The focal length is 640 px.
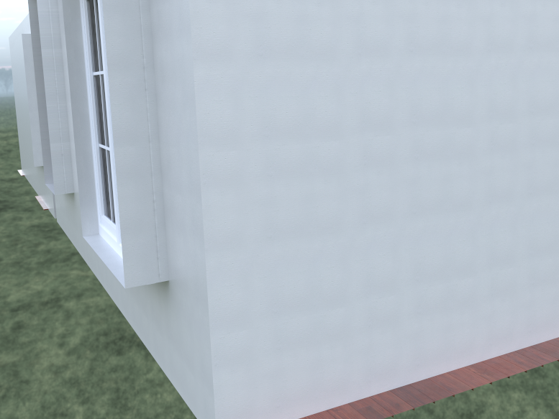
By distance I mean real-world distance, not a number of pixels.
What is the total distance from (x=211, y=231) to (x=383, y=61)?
1.33 metres

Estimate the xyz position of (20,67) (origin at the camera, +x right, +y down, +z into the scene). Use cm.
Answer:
(-413, -226, 1007)

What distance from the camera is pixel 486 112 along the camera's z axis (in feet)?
12.6

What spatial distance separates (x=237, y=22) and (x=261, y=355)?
1.72m

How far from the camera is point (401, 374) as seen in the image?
3873 mm

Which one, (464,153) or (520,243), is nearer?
(464,153)

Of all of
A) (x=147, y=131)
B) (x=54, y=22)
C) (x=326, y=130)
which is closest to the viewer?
(x=326, y=130)

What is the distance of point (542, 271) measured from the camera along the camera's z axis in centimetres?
428

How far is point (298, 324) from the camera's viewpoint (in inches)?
138

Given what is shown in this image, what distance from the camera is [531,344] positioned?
434 cm

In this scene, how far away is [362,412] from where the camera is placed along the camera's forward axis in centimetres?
363

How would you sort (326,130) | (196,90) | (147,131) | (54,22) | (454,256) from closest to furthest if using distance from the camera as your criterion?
1. (196,90)
2. (326,130)
3. (147,131)
4. (454,256)
5. (54,22)

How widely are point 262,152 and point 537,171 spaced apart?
1.98 metres

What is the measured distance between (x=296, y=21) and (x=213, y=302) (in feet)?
4.87

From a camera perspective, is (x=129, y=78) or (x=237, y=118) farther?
(x=129, y=78)

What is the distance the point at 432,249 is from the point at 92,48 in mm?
2917

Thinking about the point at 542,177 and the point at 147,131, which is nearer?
the point at 147,131

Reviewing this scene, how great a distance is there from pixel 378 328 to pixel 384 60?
1535mm

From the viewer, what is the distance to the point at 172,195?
359cm

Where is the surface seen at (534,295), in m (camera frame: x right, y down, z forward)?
(1.70, 0.57, 4.28)

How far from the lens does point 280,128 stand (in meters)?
3.25

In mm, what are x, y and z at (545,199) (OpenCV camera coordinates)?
(1757, -66, 4189)

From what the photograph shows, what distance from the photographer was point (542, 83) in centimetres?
402
